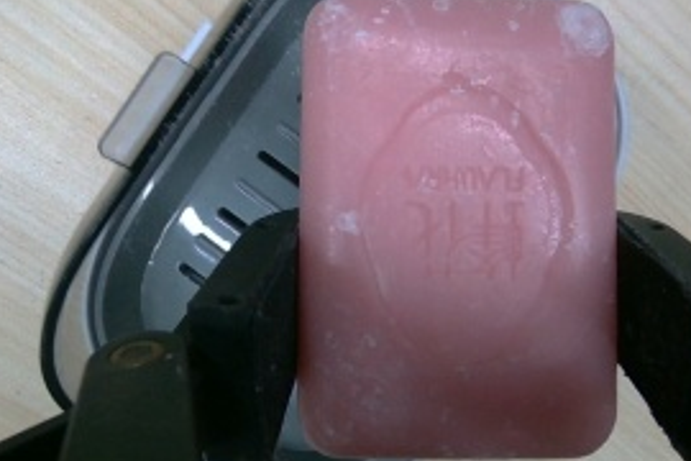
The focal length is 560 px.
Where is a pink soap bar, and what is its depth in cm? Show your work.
Position in the image: (456, 265)
Opposite edges: (300, 225), (612, 225)
Span in the image = 612 − 300 = 312 px
Actual span ≈ 4.8 cm
Distance = focal length × actual span ÷ span in the image = 560 × 4.8 ÷ 312 = 8.6 cm
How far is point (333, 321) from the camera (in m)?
0.084
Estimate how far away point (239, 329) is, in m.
0.067
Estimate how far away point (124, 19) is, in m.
0.147
